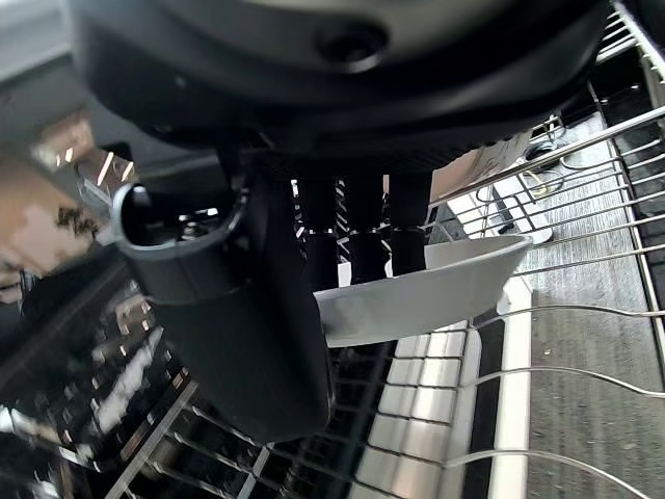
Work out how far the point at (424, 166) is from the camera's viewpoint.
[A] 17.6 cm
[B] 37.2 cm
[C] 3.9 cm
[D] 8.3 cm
D
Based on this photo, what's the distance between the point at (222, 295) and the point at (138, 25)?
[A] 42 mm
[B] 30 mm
A
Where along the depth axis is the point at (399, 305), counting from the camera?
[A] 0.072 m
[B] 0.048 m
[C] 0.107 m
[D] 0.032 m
C
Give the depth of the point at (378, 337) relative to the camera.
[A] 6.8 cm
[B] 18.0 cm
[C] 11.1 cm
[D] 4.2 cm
C
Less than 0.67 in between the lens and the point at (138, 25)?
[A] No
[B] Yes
A
